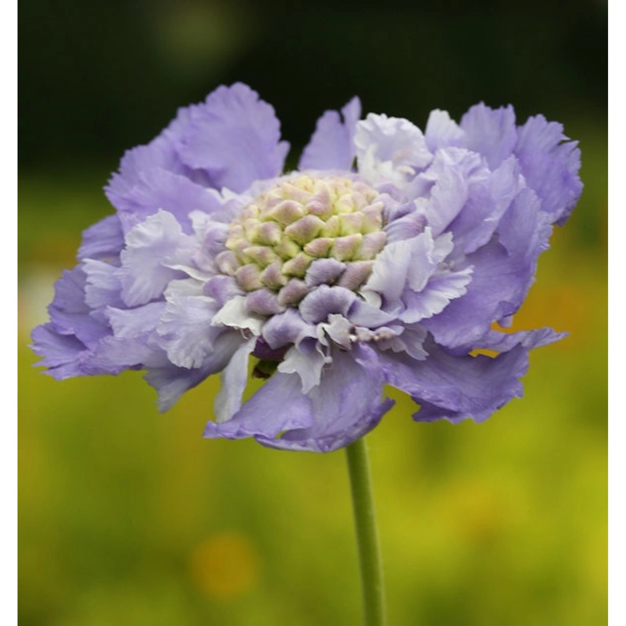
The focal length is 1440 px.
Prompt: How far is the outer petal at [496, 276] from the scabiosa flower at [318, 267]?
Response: approx. 22 millimetres

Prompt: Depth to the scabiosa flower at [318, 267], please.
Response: approx. 175 millimetres

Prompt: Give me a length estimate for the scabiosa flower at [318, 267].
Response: approx. 65 millimetres

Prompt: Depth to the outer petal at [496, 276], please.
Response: approx. 175 millimetres

